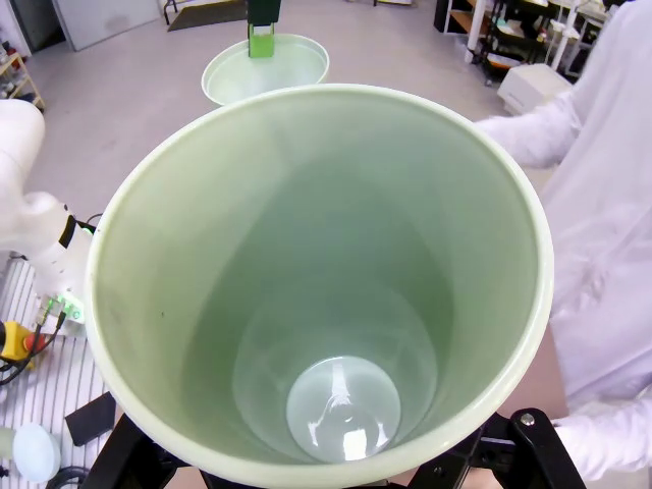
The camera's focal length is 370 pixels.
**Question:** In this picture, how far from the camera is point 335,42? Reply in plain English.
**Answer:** Along the camera's viewing axis, point 335,42 is 8.2 feet out.

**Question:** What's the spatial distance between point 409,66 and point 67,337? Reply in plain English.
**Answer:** The vector from point 409,66 to point 67,337 has a length of 8.2 feet.

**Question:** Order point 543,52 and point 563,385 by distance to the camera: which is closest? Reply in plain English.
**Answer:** The nearer to the camera, of point 543,52 and point 563,385, is point 563,385.

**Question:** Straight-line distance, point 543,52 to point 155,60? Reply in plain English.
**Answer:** Going straight from point 543,52 to point 155,60 covers 9.7 feet.

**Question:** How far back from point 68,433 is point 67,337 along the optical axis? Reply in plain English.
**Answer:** Point 67,337 is farther from the camera than point 68,433 by 0.3 feet.

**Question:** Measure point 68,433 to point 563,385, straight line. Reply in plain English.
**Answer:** From point 68,433 to point 563,385 it is 2.6 feet.

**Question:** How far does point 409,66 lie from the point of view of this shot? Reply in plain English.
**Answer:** The depth at point 409,66 is 7.6 feet.

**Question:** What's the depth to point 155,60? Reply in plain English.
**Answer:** Point 155,60 is at a depth of 8.0 feet.

